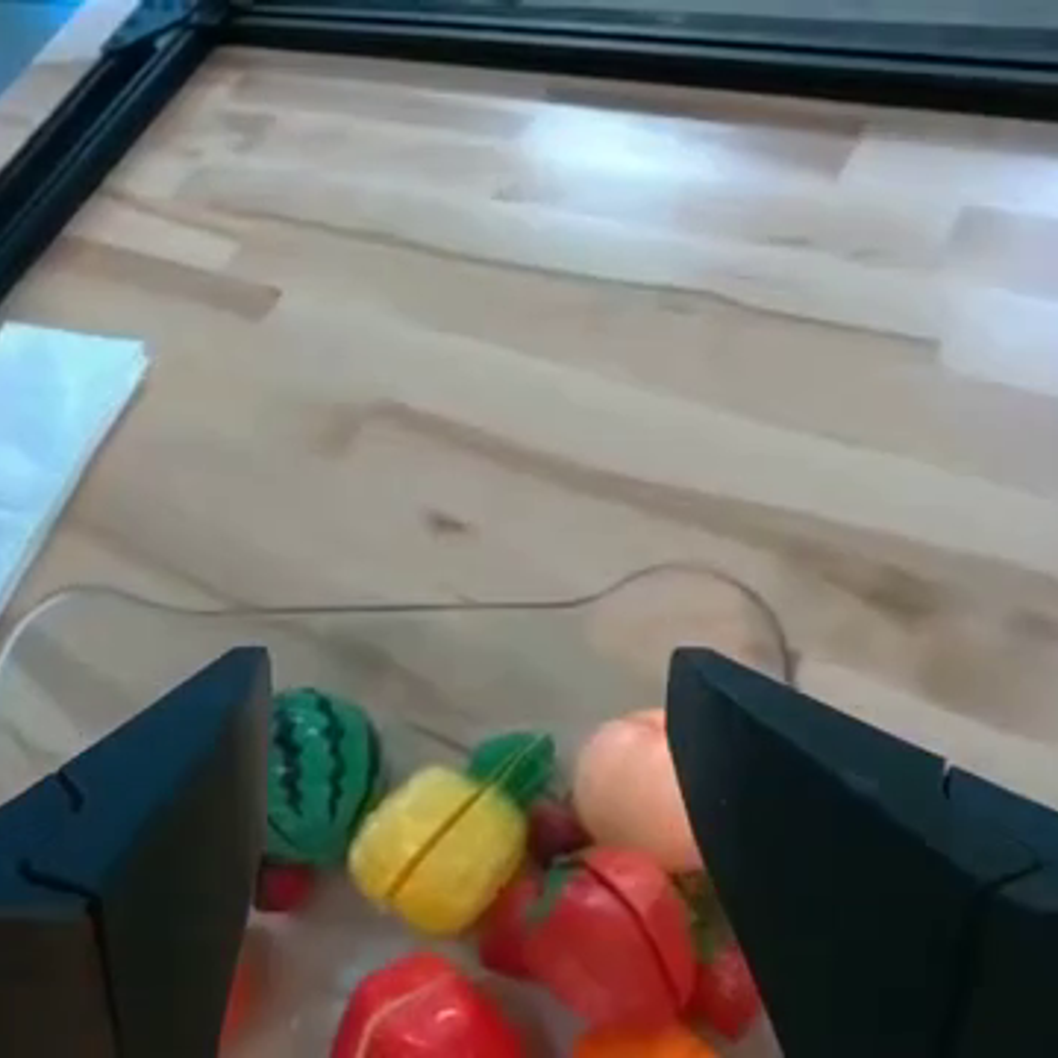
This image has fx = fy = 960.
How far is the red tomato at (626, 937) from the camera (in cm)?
26.7
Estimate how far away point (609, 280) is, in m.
0.455
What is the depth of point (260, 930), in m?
0.355
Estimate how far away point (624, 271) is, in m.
0.454
